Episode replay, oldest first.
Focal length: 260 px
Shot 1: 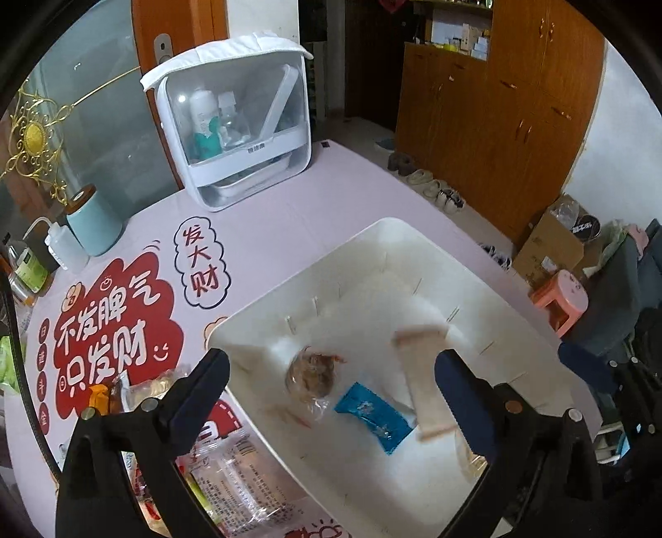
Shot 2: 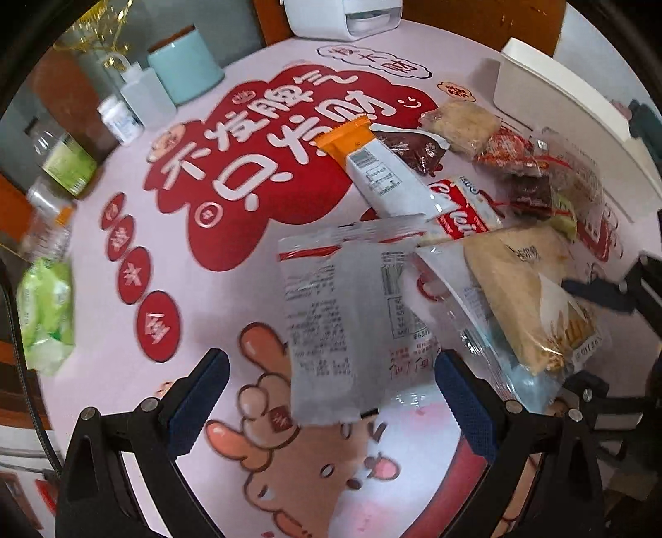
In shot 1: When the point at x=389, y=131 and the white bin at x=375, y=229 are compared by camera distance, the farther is the point at x=389, y=131.
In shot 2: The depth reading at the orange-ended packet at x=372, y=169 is 17.5 cm.
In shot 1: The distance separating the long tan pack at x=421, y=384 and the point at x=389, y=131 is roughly 284.4 cm.
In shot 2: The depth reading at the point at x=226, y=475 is 12.9 cm.
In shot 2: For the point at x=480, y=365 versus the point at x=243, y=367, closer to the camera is the point at x=480, y=365.
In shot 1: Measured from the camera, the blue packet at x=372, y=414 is 21.4 cm away.
